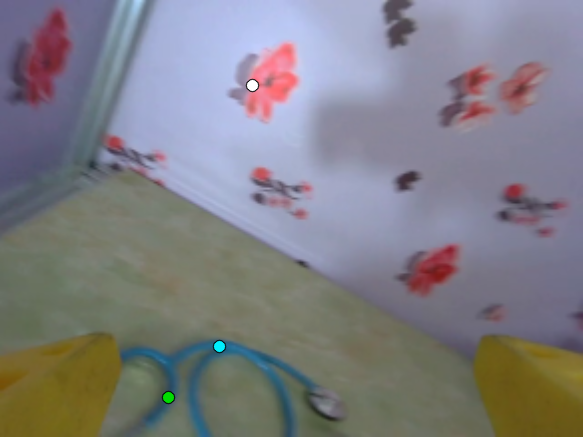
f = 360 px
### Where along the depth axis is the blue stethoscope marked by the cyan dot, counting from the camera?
0.379 meters

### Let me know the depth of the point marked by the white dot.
0.529 meters

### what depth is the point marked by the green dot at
0.315 meters

